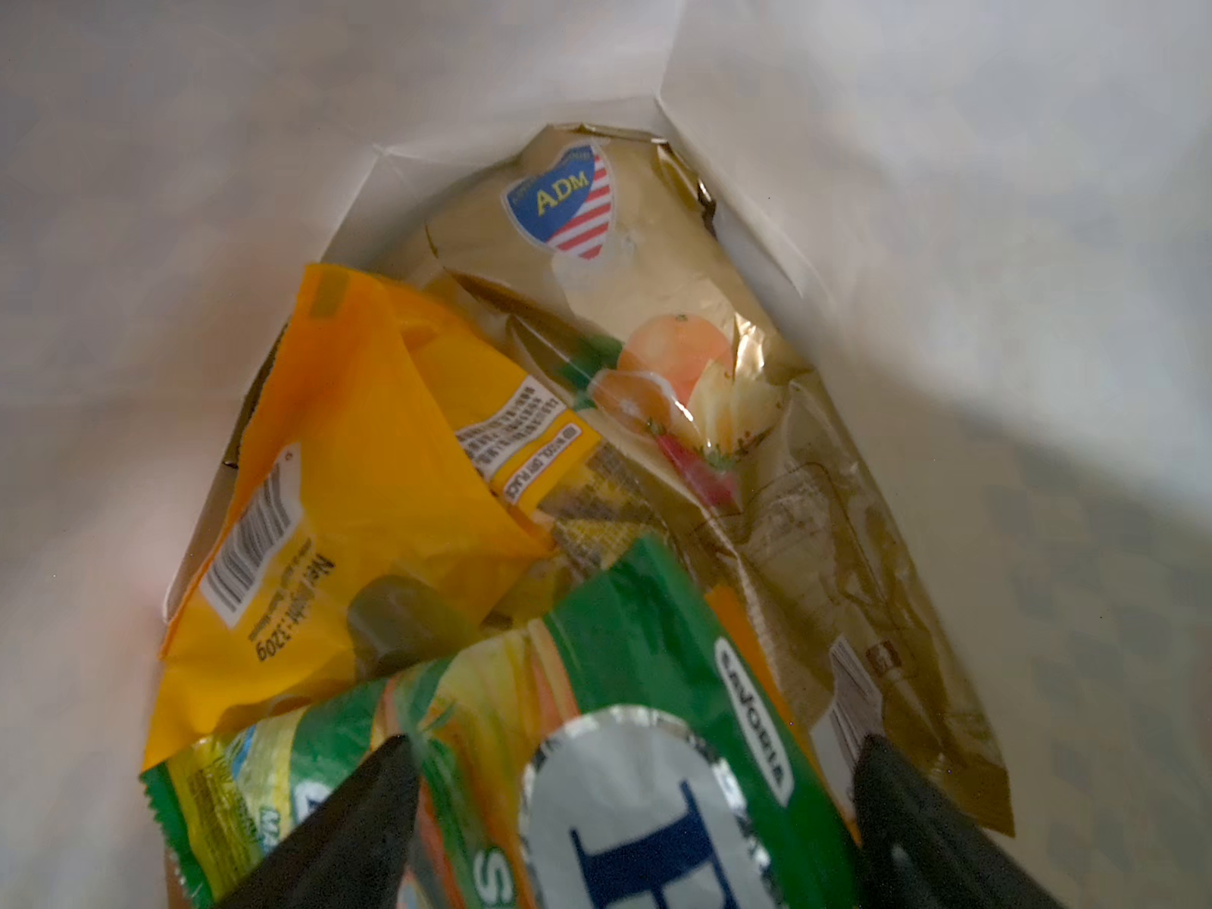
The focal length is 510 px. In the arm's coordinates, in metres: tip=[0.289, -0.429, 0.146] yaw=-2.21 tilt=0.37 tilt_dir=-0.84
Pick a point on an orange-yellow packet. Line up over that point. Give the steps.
Orange-yellow packet: at (351, 487)
Going straight down, the gripper lands at: (623, 762)
Error right in the picture ≈ -0.055 m
Error up in the picture ≈ 0.045 m
Picture right, in the arm's axes = (cos(yaw), sin(yaw)) = (cos(-2.21), sin(-2.21)) = (-0.597, -0.803)
Picture up, in the arm's axes = (-sin(yaw), cos(yaw)) = (0.803, -0.597)
Move = error right × picture right + error up × picture up = -0.055 × (-0.597, -0.803) + 0.045 × (0.803, -0.597) = (0.069, 0.017) m
Goal = tip + move = (0.289, -0.429) + (0.069, 0.017) = (0.358, -0.412) m
Length of the move = √(0.069² + 0.017²) = 0.071 m
Lined up before the move (within 0.02 m)? 0.071 ≥ 0.02, so no
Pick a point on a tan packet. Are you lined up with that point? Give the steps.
Tan packet: at (660, 260)
Going straight down, the gripper lands at: (623, 762)
Error right in the picture ≈ 0.015 m
Error up in the picture ≈ 0.100 m
Picture right, in the arm's axes = (cos(yaw), sin(yaw)) = (cos(-2.21), sin(-2.21)) = (-0.597, -0.803)
Picture up, in the arm's axes = (-sin(yaw), cos(yaw)) = (0.803, -0.597)
Move = error right × picture right + error up × picture up = 0.015 × (-0.597, -0.803) + 0.100 × (0.803, -0.597) = (0.071, -0.072) m
Goal = tip + move = (0.289, -0.429) + (0.071, -0.072) = (0.360, -0.501) m
Length of the move = √(0.071² + (-0.072)²) = 0.101 m
Lined up (within 0.02 m)? 0.101 ≥ 0.02, so no
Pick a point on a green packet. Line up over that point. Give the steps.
Green packet: at (620, 654)
Going straight down, the gripper lands at: (623, 762)
Error right in the picture ≈ -0.002 m
Error up in the picture ≈ 0.027 m
Picture right, in the arm's axes = (cos(yaw), sin(yaw)) = (cos(-2.21), sin(-2.21)) = (-0.597, -0.803)
Picture up, in the arm's axes = (-sin(yaw), cos(yaw)) = (0.803, -0.597)
Move = error right × picture right + error up × picture up = -0.002 × (-0.597, -0.803) + 0.027 × (0.803, -0.597) = (0.023, -0.015) m
Goal = tip + move = (0.289, -0.429) + (0.023, -0.015) = (0.312, -0.444) m
Length of the move = √(0.023² + (-0.015)²) = 0.027 m
Lined up before the move (within 0.02 m)? 0.027 ≥ 0.02, so no
